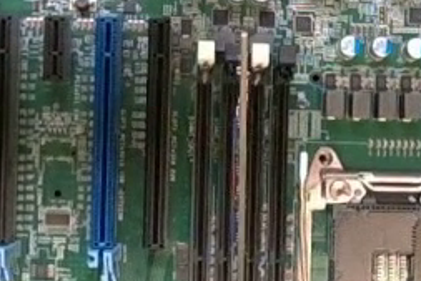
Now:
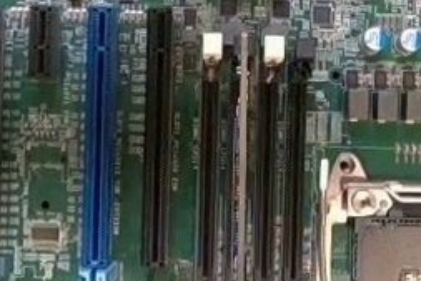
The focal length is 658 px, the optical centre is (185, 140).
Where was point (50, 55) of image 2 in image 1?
[63, 60]
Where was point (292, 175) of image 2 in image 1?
[276, 167]
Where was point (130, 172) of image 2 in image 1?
[133, 164]
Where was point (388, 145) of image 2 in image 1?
[362, 140]
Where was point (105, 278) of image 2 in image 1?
[111, 258]
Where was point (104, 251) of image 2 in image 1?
[110, 234]
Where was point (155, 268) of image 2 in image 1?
[155, 249]
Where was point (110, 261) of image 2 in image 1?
[115, 243]
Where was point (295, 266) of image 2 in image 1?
[279, 248]
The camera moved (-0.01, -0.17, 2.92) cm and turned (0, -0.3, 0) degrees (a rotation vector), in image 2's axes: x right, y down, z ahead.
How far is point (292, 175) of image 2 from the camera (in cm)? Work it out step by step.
Match in image 1: (276, 167)
Lens distortion: small
With the camera's turn undone = (276, 167) rotated by (0, 0.3, 0) degrees = (280, 167)
Disparity in x = 280 - 292 = -12 px
Pixels from centre = 280 - 185 = 95 px
Depth = (focal length * move right - pixels from centre * move ahead) / disparity = (658 * (-0.01) - 95 * 2.92) / (-12) = (-6.58 - 277.4) / (-12) = -283.98 / (-12) = 23.7 cm
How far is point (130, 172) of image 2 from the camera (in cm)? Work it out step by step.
Match in image 1: (133, 164)
Lens distortion: small
With the camera's turn undone = (133, 164) rotated by (0, 0.3, 0) degrees = (136, 164)
Disparity in y = 164 - 172 = -8 px, too small to triangulate
Depth by eye ~ 23.4 cm
